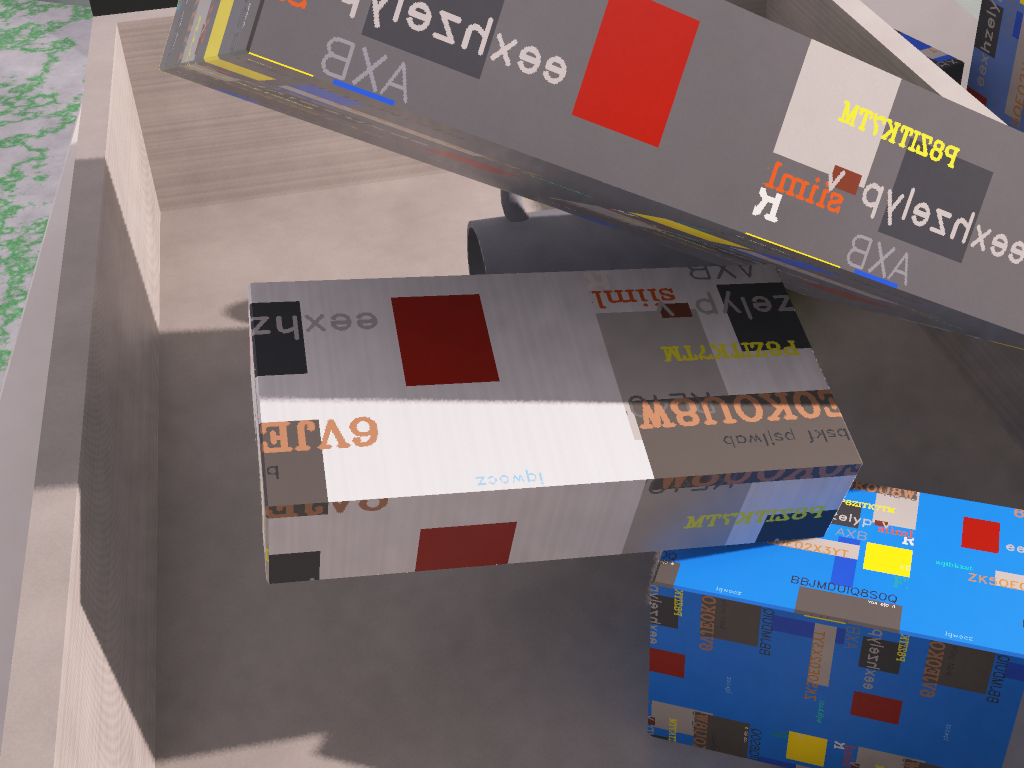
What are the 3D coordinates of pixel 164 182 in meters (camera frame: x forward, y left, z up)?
(0.777, 0.204, 0.118)

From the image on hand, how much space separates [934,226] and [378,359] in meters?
0.17

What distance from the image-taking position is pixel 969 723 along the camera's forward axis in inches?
16.21

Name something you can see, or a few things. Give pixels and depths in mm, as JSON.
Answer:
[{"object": "box", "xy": [536, 418], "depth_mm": 398}]

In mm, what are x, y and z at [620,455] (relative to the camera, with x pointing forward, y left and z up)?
(393, -32, -21)

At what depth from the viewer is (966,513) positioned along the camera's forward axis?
0.44 m

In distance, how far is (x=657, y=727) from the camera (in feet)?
1.51

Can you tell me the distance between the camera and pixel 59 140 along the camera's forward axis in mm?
3060

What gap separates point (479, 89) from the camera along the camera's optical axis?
33.0 cm

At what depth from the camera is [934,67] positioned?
0.62 meters

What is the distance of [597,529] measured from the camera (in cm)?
40.4

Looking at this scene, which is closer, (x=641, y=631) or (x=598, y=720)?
(x=598, y=720)

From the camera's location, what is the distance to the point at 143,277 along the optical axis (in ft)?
2.15

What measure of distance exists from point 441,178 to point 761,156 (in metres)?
0.46

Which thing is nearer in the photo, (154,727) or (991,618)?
(991,618)

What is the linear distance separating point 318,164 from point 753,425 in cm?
45.1

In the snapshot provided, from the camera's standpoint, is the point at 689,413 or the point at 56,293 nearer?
the point at 689,413

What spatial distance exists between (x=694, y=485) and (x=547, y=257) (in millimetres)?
234
